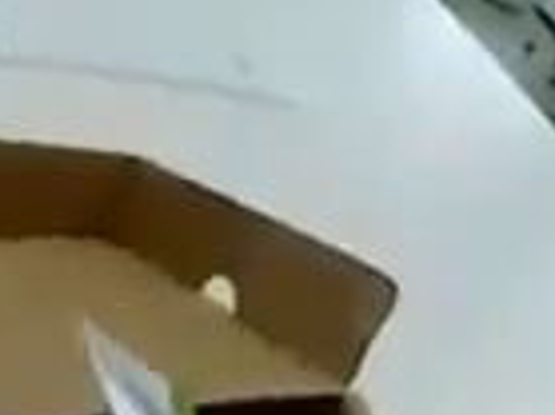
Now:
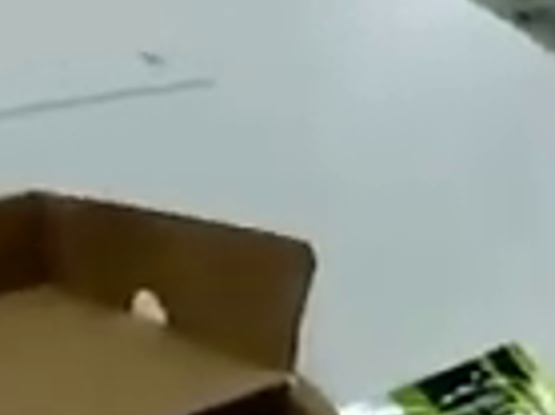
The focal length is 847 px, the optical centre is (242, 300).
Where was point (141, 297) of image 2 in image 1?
[216, 281]
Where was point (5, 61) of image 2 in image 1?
[106, 21]
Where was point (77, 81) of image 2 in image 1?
[168, 62]
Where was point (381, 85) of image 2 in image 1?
[433, 153]
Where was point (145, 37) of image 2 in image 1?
[235, 40]
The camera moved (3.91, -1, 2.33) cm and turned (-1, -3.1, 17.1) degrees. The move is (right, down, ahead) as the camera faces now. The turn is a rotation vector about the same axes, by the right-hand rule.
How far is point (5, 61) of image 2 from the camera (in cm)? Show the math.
Same point in image 1: (106, 21)
Lens distortion: too large to triangulate
Depth by eye ≈ 51.5 cm
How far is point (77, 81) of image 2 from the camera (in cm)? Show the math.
Same point in image 1: (168, 62)
Lens distortion: too large to triangulate
Depth by eye ≈ 51.6 cm
